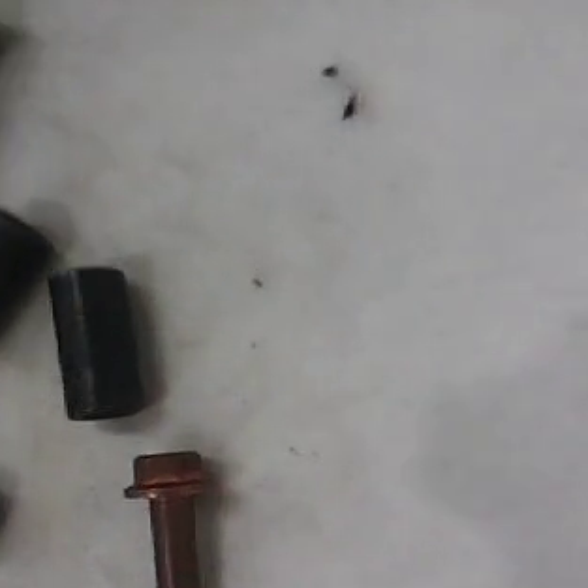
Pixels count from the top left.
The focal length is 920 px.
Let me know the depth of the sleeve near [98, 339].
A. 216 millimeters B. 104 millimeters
A.
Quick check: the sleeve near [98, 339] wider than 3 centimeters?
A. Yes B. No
B.
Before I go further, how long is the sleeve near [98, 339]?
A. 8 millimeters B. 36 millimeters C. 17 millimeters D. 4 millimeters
B.
